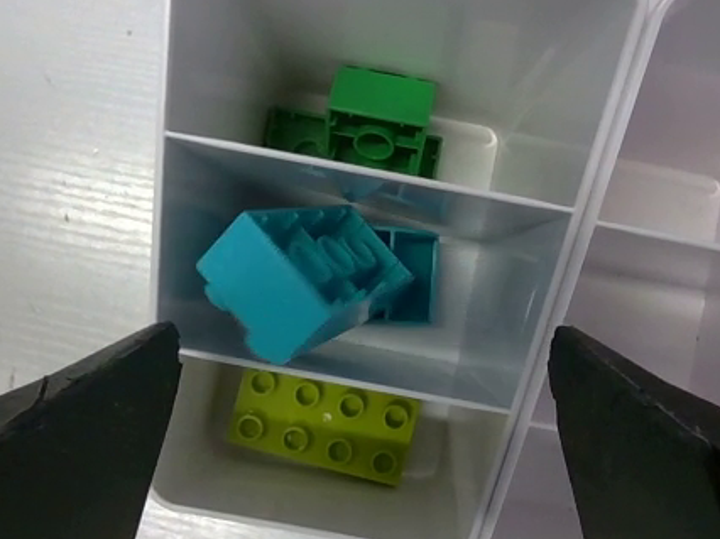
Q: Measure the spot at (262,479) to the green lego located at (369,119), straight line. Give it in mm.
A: roughly 123 mm
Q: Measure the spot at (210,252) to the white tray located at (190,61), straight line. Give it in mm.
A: roughly 44 mm
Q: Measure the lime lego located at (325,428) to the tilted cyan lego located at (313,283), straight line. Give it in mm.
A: roughly 97 mm
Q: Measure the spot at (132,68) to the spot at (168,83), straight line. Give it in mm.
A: roughly 133 mm
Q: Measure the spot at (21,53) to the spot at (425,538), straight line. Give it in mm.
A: roughly 233 mm
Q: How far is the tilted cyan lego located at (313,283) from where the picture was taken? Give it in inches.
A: roughly 6.1 in
